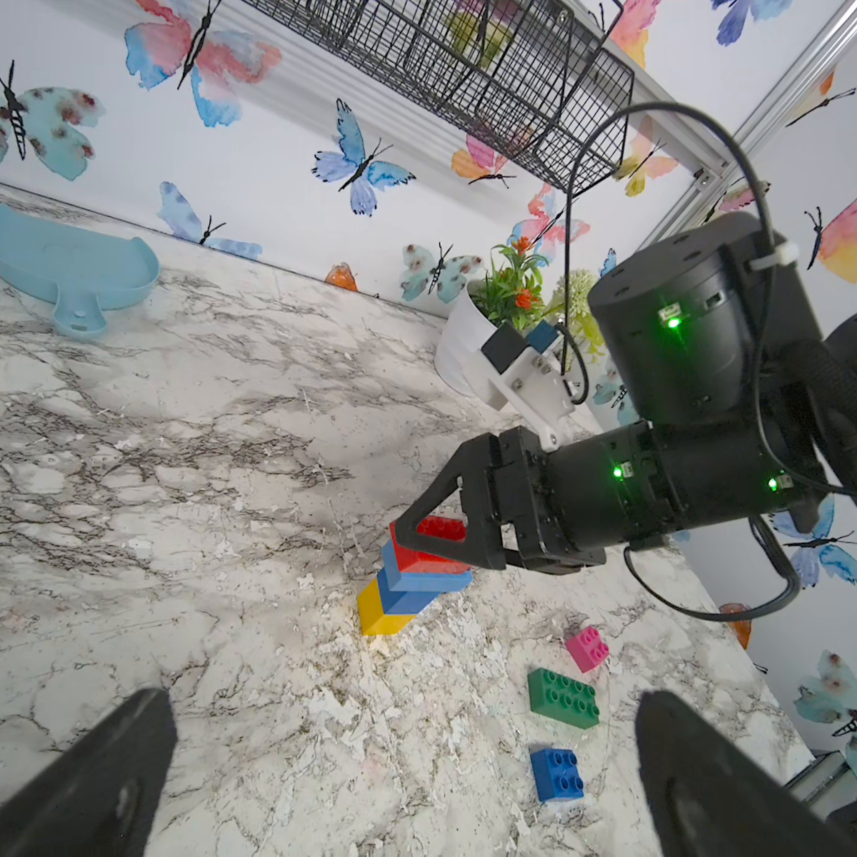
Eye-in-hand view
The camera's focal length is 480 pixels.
Input: If the photo were cut vertically halfway between the green brick at pixel 562,698 and the short blue brick at pixel 401,602, would the green brick at pixel 562,698 be on the left or right piece? Return JSON.
Output: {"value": "right"}
Input: If the column index for the green brick at pixel 562,698 were accidentally copied from the short blue brick at pixel 401,602, would it be too large or too small, with columns numbered left to right? Return JSON.
Output: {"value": "too small"}
